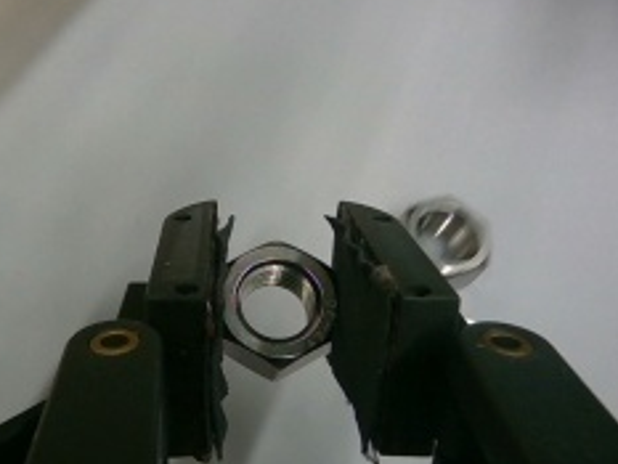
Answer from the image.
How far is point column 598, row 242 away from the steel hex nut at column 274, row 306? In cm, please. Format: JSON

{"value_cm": 9.8}

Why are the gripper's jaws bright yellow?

They're not, they're black.

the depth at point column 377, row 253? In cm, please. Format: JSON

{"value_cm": 8.5}

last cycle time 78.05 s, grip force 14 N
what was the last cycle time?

78.05 s

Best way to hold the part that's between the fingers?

Grip it across two opposite flats.

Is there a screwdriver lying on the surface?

No, I don't see a screwdriver there.

